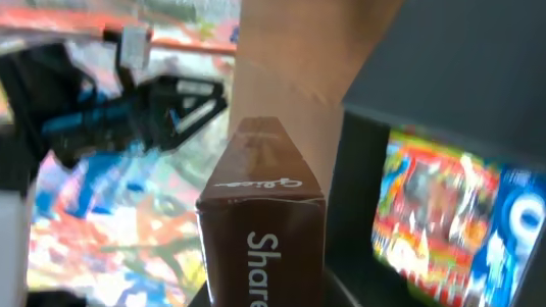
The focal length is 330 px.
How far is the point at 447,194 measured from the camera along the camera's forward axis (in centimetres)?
28.5

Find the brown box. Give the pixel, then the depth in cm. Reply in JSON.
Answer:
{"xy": [263, 244], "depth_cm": 6.5}

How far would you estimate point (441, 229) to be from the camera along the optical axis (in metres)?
0.292

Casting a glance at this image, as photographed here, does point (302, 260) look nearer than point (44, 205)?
Yes

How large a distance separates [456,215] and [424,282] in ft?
0.245

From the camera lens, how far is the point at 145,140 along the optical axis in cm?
34.6

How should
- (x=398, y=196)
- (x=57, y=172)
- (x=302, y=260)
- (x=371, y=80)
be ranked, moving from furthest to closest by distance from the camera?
(x=57, y=172)
(x=398, y=196)
(x=371, y=80)
(x=302, y=260)

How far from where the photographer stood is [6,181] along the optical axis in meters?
0.334

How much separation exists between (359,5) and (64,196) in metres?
1.232

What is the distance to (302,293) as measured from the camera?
2.70 inches

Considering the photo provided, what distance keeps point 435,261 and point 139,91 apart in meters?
0.334

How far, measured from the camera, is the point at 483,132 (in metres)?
0.203

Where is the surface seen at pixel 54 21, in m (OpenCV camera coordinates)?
(-0.651, -0.392, 0.970)

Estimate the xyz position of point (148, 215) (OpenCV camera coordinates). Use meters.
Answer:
(-0.518, 0.259, 1.357)

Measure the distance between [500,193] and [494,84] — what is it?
0.078 m

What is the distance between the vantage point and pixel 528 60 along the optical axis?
0.659ft

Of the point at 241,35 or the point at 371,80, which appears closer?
the point at 371,80

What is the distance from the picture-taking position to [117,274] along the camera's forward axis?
1439 millimetres
